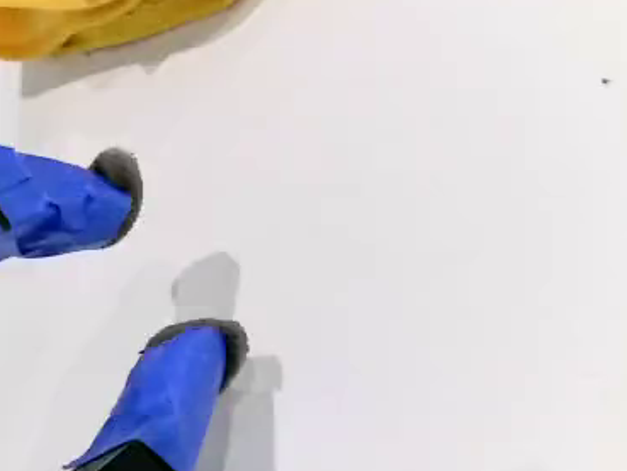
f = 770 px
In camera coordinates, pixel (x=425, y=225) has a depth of 158 millimeters.
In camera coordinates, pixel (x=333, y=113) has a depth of 175 millimeters.
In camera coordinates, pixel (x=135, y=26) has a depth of 204 millimeters.
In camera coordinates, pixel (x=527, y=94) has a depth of 154 millimeters.
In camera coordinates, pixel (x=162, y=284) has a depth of 191 millimeters.
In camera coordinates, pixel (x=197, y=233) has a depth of 188 millimeters.
